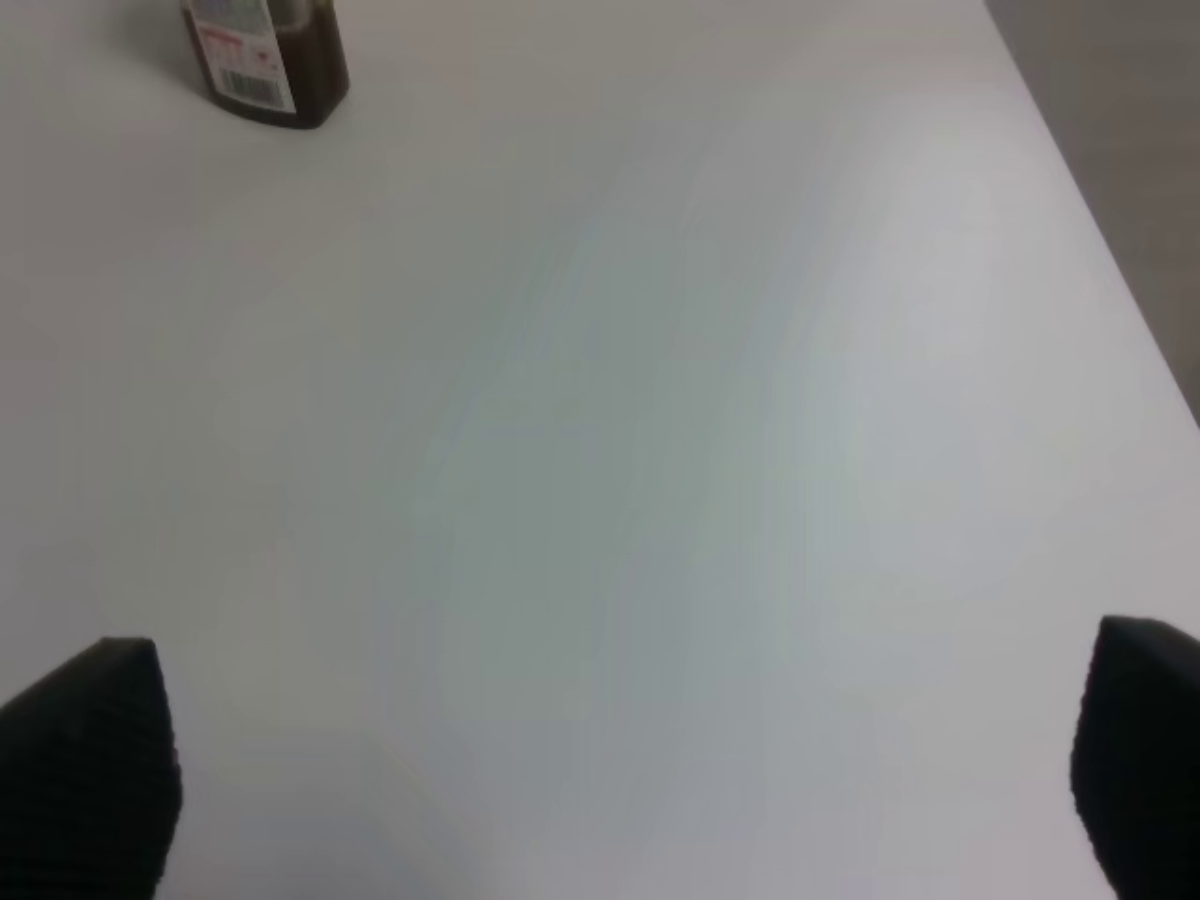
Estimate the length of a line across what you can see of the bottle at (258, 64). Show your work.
Actual span ≈ 6.0 cm
Edges: (199, 64), (345, 64)
Span in pixels = 345 − 199 = 146 px
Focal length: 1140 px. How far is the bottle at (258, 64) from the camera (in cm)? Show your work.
Distance from the camera = focal length × actual span / span in pixels = 1140 × 6.0 / 146 = 46.8 cm
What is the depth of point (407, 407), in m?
0.40
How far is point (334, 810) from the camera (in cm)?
31.0
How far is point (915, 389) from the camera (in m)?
0.41
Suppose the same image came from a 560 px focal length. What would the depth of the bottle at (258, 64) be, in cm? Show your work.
Distance from the camera = focal length × actual span / span in pixels = 560 × 6.0 / 146 = 23.0 cm
